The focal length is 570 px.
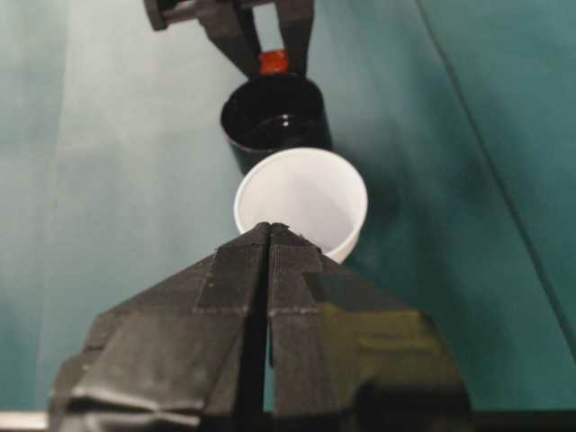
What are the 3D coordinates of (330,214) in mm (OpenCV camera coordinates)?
(21, -19, 377)

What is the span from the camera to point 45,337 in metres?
0.391

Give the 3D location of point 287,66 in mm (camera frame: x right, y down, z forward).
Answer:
(-8, -124, 396)

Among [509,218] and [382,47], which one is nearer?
[509,218]

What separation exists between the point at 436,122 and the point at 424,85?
43mm

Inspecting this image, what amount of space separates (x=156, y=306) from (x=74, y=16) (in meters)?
0.626

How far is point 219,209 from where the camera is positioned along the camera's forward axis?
1.399ft

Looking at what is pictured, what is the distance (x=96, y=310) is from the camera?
0.396 meters

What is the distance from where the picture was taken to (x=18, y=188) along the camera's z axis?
0.474 m

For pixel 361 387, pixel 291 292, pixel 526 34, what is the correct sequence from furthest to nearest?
pixel 526 34 → pixel 291 292 → pixel 361 387

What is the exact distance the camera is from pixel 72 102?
1.717 ft

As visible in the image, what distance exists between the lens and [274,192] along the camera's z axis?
1.211 feet

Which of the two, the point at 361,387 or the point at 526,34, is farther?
the point at 526,34

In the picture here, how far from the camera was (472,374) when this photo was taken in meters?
0.330

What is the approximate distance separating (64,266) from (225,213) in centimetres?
12.8

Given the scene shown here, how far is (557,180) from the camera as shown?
0.392 m

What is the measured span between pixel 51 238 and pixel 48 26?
288 millimetres

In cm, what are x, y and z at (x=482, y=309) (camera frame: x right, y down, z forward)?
(11.4, 4.2, 35.0)

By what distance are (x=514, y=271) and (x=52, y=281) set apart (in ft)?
1.071

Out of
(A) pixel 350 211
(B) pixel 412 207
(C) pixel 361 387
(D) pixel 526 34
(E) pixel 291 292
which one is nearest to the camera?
(C) pixel 361 387

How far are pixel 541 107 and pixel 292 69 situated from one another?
7.64 inches

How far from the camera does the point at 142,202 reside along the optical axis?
1.453ft

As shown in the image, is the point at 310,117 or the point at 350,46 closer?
the point at 310,117
